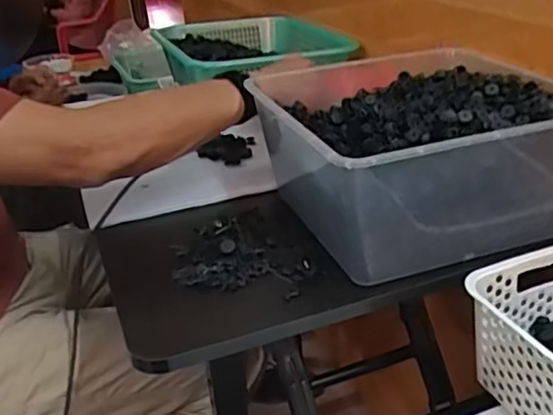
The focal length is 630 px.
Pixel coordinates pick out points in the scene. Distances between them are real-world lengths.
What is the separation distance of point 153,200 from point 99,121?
0.154 m

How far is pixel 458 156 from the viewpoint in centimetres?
54.5

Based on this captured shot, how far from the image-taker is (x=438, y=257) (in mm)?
652

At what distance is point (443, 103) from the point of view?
0.688 m

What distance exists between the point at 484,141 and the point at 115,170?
38.1 cm

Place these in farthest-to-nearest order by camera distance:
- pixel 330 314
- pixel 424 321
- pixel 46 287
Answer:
1. pixel 46 287
2. pixel 424 321
3. pixel 330 314

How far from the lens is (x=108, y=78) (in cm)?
210.4

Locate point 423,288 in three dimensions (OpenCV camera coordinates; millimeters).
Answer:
(143, 79, 607)

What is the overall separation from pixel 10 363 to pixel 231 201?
32.5 centimetres

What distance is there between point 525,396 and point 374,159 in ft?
0.809

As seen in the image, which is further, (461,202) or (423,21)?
(423,21)

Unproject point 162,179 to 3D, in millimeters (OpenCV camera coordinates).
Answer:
(-160, -38, 891)

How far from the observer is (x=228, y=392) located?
877 mm

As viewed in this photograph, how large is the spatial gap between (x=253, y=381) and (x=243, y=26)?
812mm

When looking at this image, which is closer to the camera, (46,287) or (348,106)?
(348,106)

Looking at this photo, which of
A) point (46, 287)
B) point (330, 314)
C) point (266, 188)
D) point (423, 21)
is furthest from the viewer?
point (423, 21)

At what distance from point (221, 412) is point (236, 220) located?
338 millimetres

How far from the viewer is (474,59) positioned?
2.651 ft

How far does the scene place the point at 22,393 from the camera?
2.453ft

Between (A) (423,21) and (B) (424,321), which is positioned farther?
(A) (423,21)

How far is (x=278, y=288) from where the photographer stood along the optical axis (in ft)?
2.052

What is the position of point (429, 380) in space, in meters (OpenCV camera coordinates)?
(0.186, 0.209, 0.752)

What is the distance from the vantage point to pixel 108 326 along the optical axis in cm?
80.2
